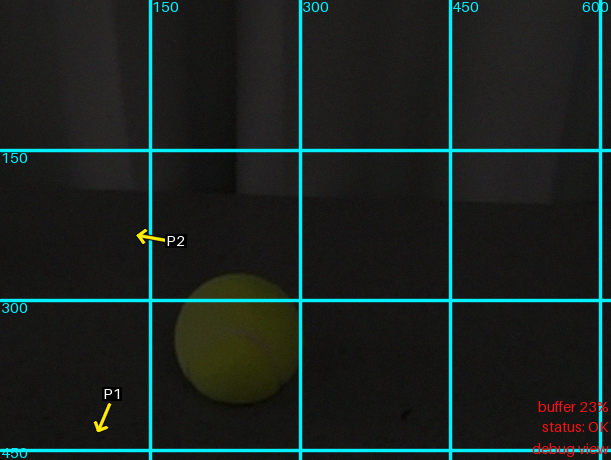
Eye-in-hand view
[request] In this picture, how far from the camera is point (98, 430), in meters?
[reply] 0.49 m
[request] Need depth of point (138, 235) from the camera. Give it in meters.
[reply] 0.65 m
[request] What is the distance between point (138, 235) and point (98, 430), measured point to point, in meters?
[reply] 0.19 m
